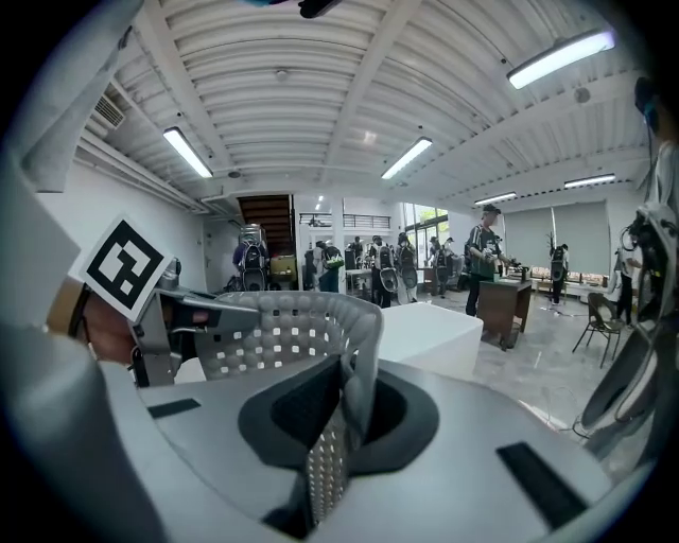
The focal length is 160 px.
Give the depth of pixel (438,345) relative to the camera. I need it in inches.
That's 29.5 in.
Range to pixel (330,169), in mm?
2821 mm or so.
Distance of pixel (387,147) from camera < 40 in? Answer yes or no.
No
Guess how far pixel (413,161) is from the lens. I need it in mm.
Its depth is about 2520 mm.
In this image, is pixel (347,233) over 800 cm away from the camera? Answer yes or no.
No
